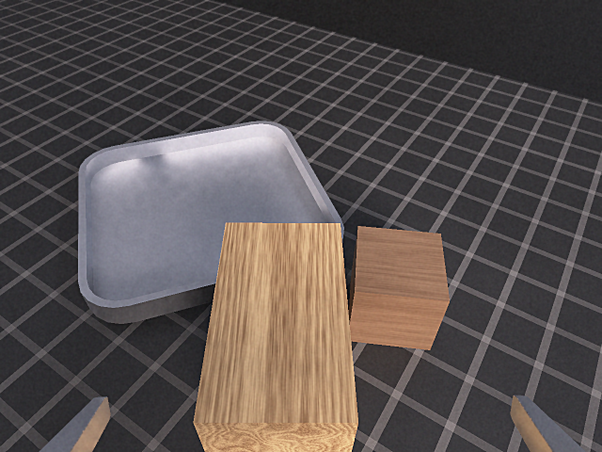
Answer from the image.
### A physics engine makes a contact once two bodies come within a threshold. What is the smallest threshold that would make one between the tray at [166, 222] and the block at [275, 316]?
1.3 cm

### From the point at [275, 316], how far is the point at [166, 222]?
14.7 cm

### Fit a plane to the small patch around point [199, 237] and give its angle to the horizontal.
0 deg

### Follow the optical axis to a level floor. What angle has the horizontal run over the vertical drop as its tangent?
45 deg

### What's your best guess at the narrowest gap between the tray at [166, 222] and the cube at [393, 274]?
1.3 cm

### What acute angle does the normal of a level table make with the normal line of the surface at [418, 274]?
0 deg

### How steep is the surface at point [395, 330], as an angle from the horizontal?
90 deg

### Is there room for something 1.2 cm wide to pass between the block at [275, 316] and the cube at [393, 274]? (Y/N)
N

